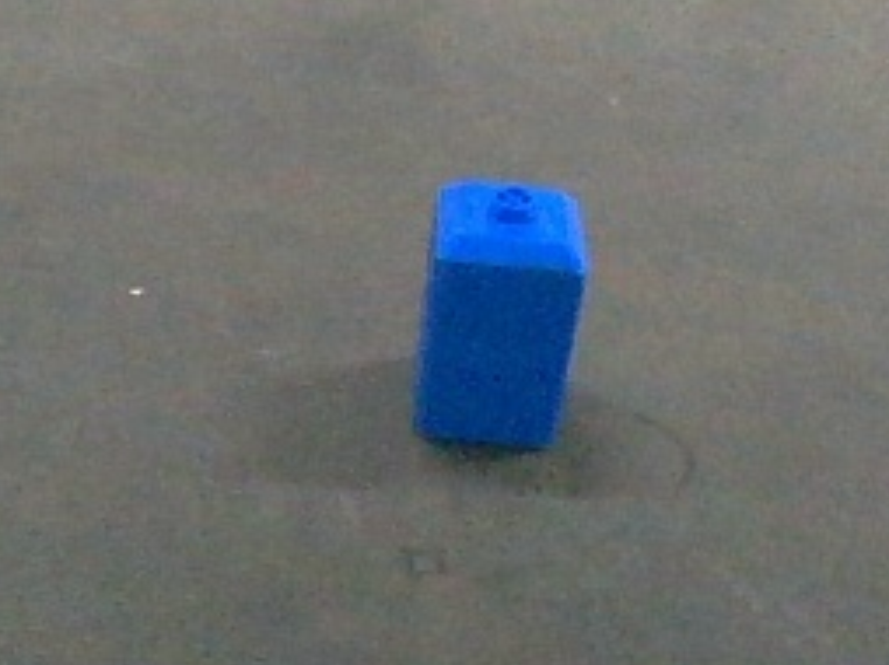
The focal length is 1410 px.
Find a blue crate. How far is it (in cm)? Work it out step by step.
Location: (509, 264)
Edge pixels: (488, 442), (517, 188)
Size in pixels = sqrt((517 - 488)^2 + (442 - 188)^2) = 256 px
Actual size: about 8.1 cm
Depth = focal length * actual size / size in pixels = 1410 * 8.1 / 256 = 44.6 cm
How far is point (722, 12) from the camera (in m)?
0.808
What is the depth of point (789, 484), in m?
0.437
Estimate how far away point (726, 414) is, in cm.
46.6
